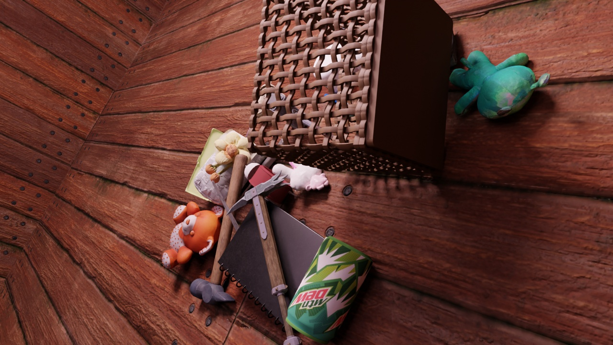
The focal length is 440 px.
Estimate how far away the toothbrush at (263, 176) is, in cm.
102.7
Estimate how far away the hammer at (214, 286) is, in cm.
93.6
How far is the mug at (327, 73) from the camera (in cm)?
96.7
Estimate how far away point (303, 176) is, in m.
0.859
